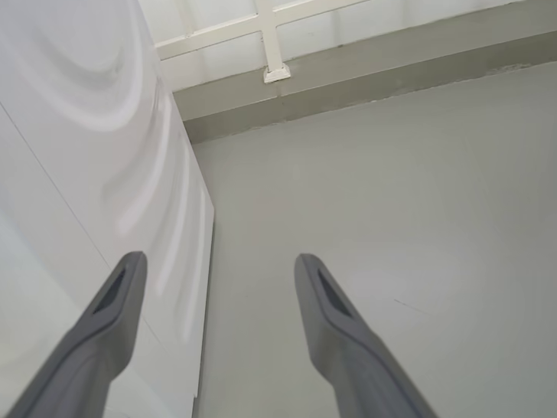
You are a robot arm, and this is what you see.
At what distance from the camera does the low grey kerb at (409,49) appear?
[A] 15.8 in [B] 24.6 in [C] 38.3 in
[C] 38.3 in
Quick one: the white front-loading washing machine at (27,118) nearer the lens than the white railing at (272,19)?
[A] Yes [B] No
[A] Yes
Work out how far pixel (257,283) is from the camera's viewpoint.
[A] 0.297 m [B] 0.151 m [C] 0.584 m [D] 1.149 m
[C] 0.584 m
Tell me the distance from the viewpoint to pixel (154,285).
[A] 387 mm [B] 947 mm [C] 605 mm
[A] 387 mm
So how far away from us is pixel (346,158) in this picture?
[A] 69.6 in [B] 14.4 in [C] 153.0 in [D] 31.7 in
[D] 31.7 in
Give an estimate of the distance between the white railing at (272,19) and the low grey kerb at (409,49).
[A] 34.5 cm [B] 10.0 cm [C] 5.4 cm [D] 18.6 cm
[A] 34.5 cm
